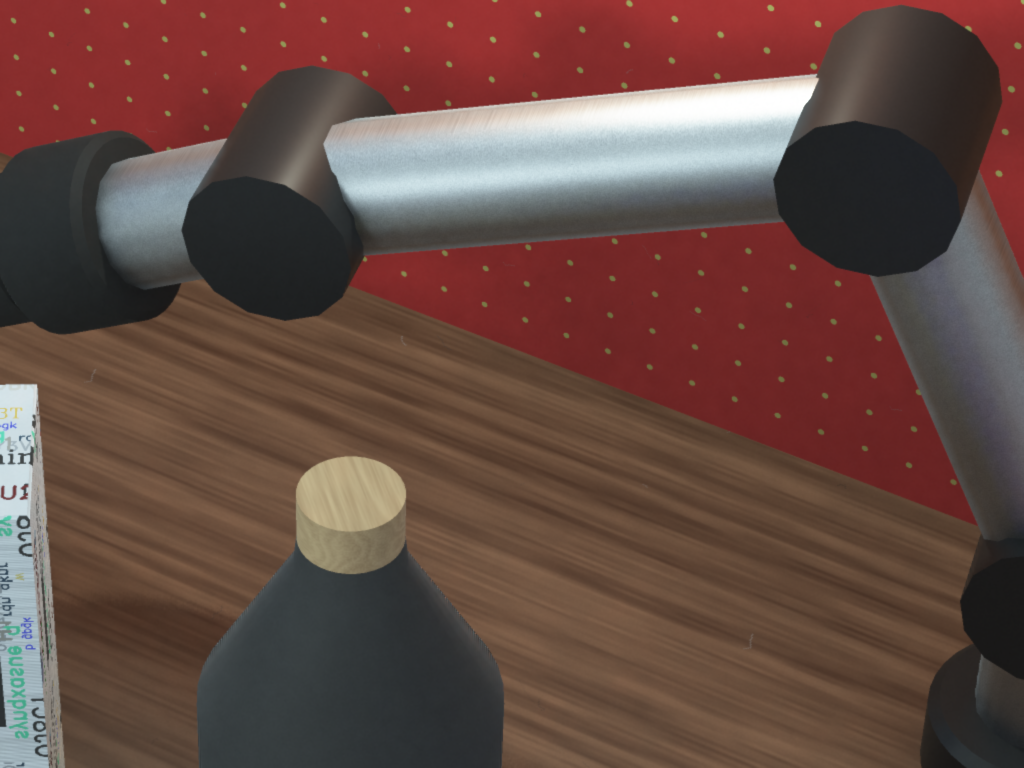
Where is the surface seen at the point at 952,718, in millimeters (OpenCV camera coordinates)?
(158, 120, 1333)

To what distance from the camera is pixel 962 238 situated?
1.196 metres

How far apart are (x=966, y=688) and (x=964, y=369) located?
0.170 meters

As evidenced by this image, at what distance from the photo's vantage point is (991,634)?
1.279 m

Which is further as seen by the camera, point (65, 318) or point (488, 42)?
point (488, 42)

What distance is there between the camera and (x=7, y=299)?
132.3 centimetres

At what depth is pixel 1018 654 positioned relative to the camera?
128.1 centimetres

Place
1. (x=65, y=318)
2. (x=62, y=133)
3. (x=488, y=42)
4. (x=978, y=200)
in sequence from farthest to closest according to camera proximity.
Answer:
(x=62, y=133), (x=488, y=42), (x=65, y=318), (x=978, y=200)

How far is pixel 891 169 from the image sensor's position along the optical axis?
45.88 inches

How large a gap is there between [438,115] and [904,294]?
0.169 meters

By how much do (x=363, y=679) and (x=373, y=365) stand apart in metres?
0.512

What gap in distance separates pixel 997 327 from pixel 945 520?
259mm

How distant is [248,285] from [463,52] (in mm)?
216

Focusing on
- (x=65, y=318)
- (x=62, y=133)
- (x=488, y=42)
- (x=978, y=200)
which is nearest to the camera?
(x=978, y=200)

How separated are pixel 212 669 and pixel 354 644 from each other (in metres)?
0.057

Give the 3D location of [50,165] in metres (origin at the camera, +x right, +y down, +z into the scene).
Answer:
(-0.162, -0.077, 1.303)

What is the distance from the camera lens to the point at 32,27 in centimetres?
156.5

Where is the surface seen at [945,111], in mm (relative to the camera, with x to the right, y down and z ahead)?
(137, -86, 1172)

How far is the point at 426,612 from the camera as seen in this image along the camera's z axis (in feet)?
3.375

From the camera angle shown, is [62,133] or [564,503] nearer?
[564,503]

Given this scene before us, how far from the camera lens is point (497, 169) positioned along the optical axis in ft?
4.027

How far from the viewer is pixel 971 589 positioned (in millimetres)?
1269

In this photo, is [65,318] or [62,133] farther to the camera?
[62,133]
